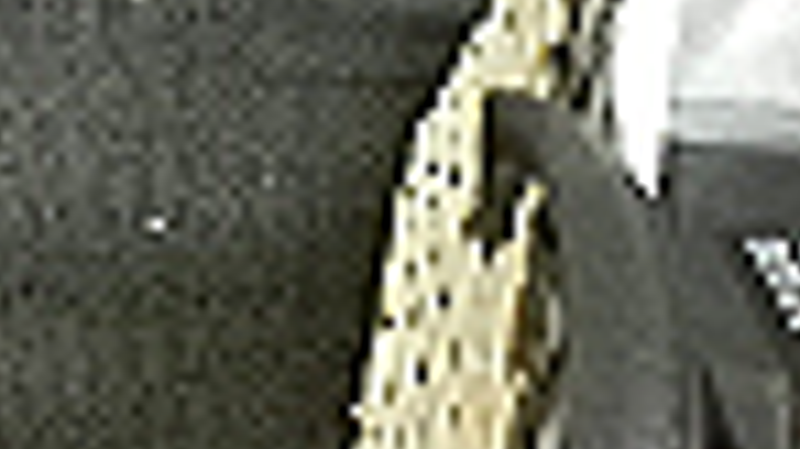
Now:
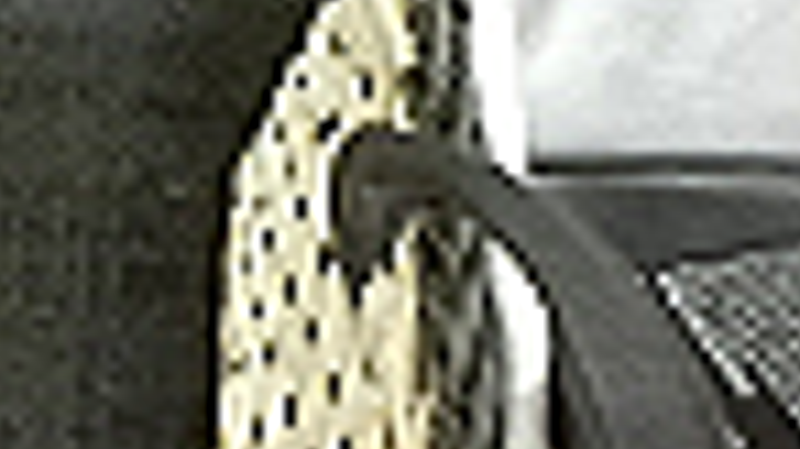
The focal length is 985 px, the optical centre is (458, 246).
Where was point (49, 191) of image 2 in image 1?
out of view
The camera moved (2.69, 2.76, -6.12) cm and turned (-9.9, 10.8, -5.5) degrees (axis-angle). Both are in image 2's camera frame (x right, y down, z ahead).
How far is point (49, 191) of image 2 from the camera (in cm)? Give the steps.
Match in image 1: out of view, so can't triangulate
Depth ≈ 35.1 cm
